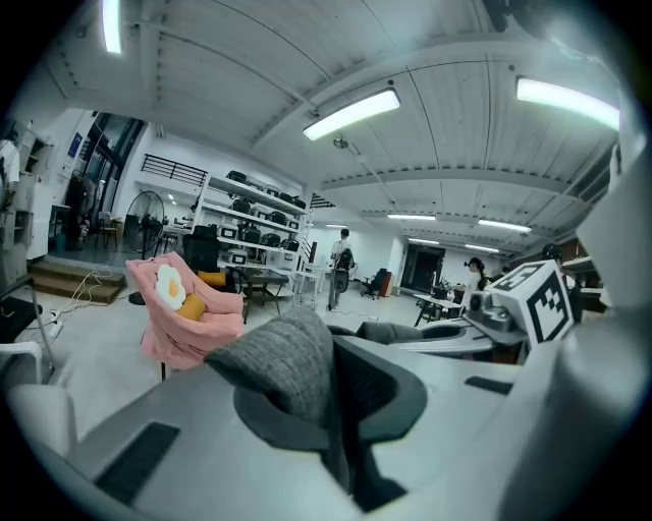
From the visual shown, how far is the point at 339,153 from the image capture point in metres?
2.438

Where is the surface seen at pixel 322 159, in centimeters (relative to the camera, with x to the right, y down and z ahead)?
(-5.3, -197.8, 272.7)

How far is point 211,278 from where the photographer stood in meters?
1.641

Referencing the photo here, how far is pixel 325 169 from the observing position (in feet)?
10.171

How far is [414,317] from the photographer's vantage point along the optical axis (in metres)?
3.491

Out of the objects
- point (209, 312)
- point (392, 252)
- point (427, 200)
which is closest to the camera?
point (209, 312)

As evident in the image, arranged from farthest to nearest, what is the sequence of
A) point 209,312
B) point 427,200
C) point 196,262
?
point 427,200
point 196,262
point 209,312

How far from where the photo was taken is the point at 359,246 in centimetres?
592.2

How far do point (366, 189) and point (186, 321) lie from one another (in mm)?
4047

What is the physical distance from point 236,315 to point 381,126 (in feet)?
9.000

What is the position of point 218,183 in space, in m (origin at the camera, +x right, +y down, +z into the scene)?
(-1.668, -1.183, 1.984)

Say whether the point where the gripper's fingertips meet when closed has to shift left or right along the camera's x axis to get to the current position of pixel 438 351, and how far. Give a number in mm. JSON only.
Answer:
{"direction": "right", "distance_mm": 92}

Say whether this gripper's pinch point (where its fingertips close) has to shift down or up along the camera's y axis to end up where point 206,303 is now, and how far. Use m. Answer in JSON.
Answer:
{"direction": "down", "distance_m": 0.313}

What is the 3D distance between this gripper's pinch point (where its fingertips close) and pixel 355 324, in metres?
2.857

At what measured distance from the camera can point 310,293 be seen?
3.751m

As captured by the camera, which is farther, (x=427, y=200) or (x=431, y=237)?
(x=431, y=237)

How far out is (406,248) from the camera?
5893 millimetres

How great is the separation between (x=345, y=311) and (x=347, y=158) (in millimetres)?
3105

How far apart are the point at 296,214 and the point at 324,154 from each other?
1378 mm

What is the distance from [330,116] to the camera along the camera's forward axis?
131.1cm

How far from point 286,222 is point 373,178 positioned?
196.1 centimetres

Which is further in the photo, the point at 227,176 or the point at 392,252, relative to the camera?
the point at 392,252

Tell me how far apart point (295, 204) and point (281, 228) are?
0.690 meters

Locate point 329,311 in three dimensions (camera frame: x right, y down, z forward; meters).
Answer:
(0.092, 1.102, 3.085)

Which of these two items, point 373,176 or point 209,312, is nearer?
point 209,312

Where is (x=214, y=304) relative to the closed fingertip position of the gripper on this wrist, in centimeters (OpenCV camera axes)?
(-91.9, 32.6, 97.0)

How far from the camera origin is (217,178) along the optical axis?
5.788 ft
